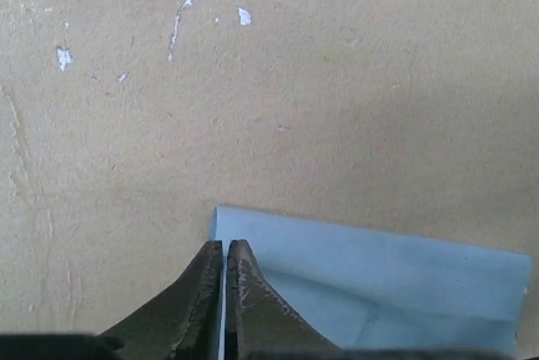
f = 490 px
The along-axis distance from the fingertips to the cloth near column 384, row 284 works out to 1.7 cm.
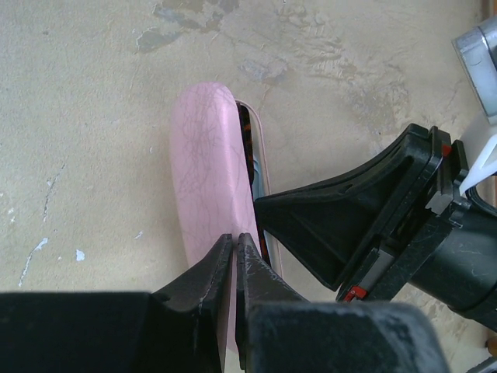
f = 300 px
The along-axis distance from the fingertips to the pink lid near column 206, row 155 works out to 3.6 cm.
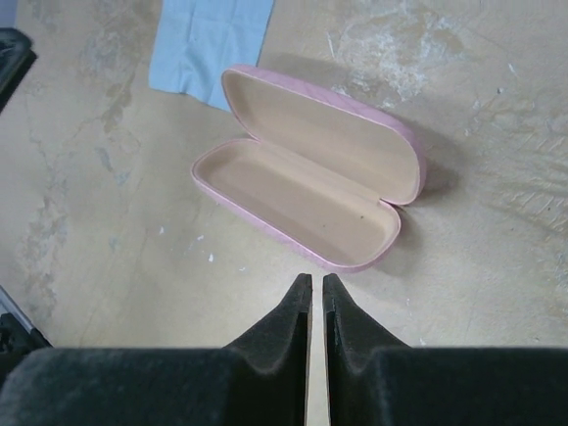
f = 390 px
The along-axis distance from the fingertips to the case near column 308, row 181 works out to 12.7 cm.
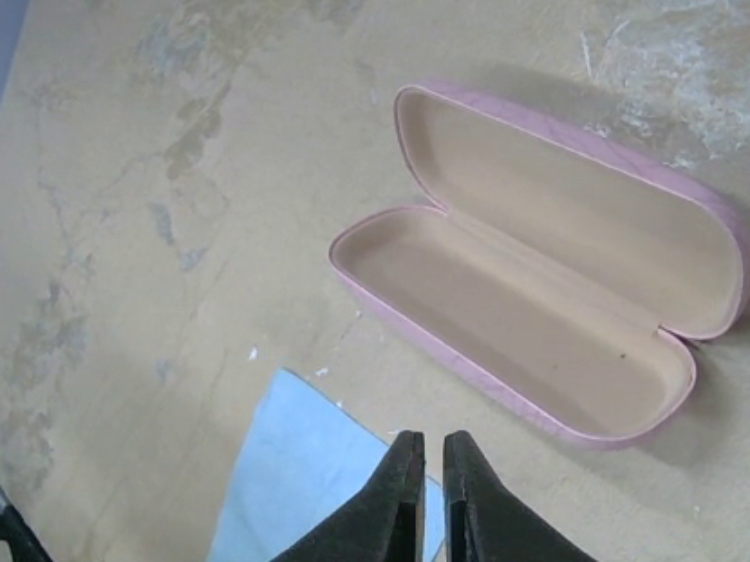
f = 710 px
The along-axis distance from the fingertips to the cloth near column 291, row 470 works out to 11.1 cm.
